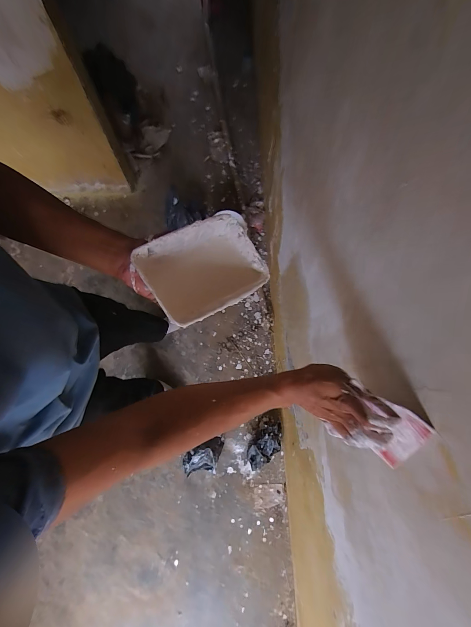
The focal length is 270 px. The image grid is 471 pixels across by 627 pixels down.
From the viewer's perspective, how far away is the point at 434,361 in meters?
0.31

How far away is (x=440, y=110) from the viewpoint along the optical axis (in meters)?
0.36

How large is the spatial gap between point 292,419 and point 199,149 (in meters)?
1.49

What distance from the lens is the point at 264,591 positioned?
3.325 feet

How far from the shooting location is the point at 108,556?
1.03 metres

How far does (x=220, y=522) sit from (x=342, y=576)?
2.192ft

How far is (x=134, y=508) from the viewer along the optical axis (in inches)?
42.98

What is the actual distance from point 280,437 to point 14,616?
1190 millimetres

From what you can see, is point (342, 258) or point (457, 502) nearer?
point (457, 502)

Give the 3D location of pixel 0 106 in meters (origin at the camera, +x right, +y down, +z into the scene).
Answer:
(-0.882, -0.775, 1.055)

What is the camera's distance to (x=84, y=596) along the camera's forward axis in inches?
39.09

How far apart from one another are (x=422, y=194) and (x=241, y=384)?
337 millimetres

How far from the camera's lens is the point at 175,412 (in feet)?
1.13

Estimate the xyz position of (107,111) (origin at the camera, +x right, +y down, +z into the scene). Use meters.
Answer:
(-0.601, -0.941, 1.316)

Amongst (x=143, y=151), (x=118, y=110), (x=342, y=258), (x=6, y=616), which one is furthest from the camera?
(x=143, y=151)

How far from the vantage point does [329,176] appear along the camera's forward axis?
593mm

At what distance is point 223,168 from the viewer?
149.7 cm

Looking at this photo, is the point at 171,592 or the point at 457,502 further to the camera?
the point at 171,592

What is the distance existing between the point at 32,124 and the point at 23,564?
5.635ft

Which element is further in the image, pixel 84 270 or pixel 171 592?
pixel 84 270

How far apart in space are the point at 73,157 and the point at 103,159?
0.13 meters

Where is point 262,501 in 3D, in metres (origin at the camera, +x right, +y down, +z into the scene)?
(0.117, 0.811, 1.111)

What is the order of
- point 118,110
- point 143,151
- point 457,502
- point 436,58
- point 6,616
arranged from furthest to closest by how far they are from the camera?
point 143,151, point 118,110, point 6,616, point 436,58, point 457,502
